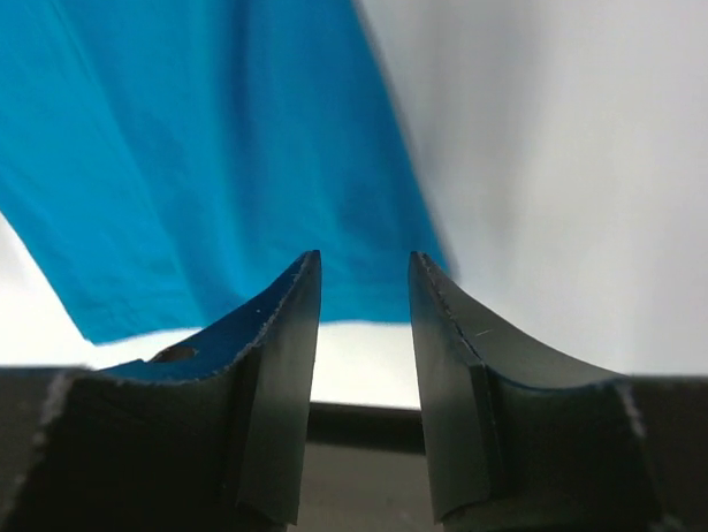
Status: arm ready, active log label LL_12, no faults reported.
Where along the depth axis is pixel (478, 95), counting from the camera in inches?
about 5.8in
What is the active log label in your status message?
The active log label is LL_12.
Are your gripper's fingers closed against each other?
No, they're apart.
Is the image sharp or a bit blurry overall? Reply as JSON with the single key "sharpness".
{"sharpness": "a bit blurry"}
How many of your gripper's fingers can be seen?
Two of my gripper's fingers can be seen.
